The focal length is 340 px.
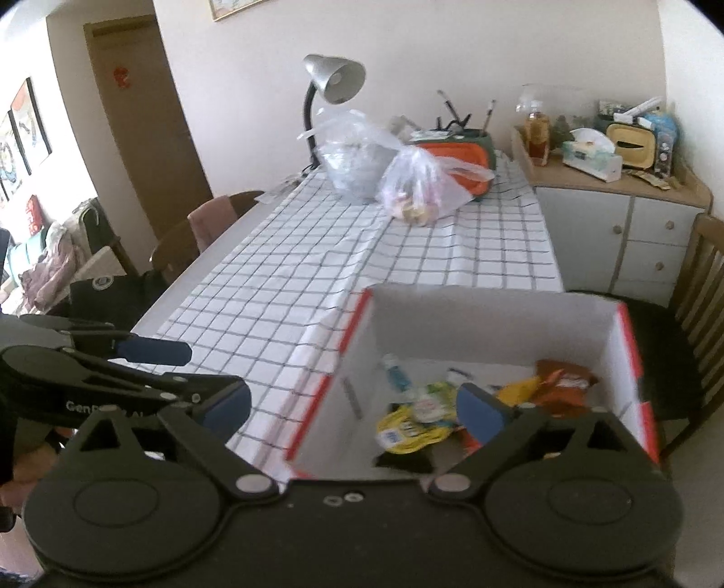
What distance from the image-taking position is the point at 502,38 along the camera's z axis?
696 millimetres

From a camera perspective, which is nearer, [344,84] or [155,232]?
[344,84]

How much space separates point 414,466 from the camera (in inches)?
11.13

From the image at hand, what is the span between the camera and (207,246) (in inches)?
39.36

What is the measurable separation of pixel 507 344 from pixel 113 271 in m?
2.15

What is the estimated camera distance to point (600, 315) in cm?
27.6

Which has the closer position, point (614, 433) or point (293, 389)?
point (614, 433)

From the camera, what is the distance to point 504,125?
883 millimetres

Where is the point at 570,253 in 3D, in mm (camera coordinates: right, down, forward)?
(583, -151, 775)

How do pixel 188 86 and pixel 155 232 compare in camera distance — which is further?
pixel 155 232

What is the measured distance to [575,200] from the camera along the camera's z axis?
67.7cm

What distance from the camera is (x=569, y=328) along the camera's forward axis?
0.30m

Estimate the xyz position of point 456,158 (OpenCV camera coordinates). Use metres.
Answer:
(0.193, -0.289, 0.586)

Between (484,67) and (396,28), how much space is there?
0.30m

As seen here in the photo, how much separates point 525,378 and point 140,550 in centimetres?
38.6

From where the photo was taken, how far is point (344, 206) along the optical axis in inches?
31.89

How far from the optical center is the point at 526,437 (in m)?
0.07

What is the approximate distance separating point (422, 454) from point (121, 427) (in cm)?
27.1

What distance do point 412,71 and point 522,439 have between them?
3.667ft

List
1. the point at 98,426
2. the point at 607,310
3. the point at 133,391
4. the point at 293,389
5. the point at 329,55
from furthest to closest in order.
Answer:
the point at 329,55, the point at 293,389, the point at 607,310, the point at 133,391, the point at 98,426

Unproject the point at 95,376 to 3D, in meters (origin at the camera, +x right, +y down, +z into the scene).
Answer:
(-0.100, 0.026, 0.098)

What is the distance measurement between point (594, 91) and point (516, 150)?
382mm

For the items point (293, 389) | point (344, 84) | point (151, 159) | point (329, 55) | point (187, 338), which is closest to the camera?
point (293, 389)
